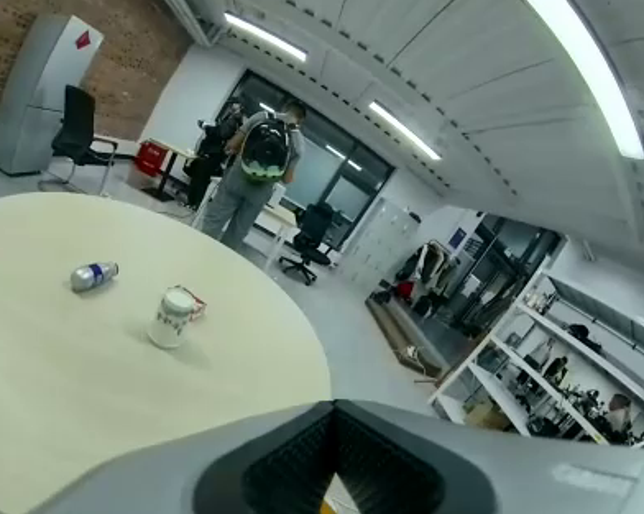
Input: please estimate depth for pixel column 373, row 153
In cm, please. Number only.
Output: 499.6
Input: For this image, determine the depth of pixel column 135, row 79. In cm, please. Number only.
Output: 296.4
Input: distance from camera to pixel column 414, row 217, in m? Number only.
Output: 4.728
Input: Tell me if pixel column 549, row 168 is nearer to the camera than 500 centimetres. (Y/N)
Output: Y
